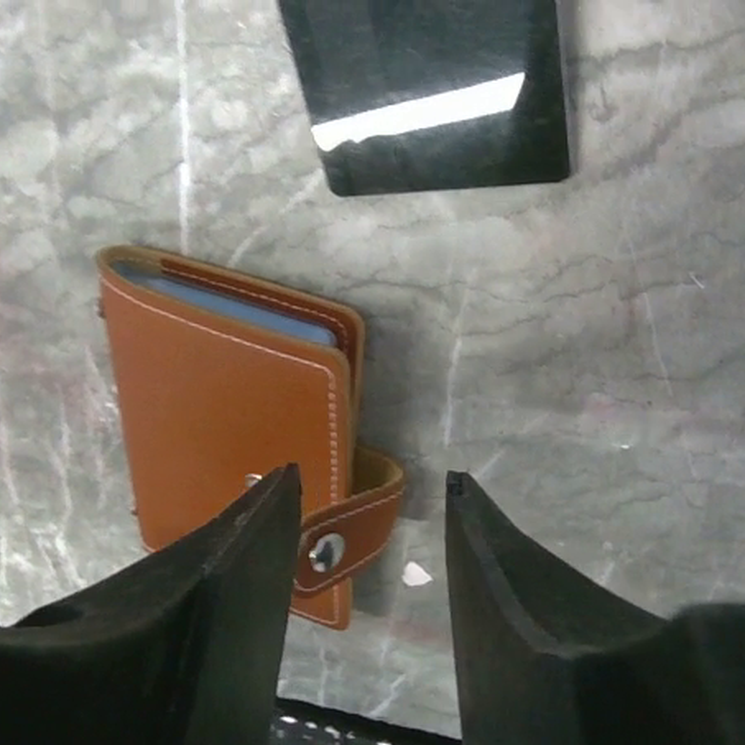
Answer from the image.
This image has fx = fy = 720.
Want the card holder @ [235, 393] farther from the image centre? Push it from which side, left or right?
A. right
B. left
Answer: A
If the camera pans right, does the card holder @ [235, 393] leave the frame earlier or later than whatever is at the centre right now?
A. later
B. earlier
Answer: B
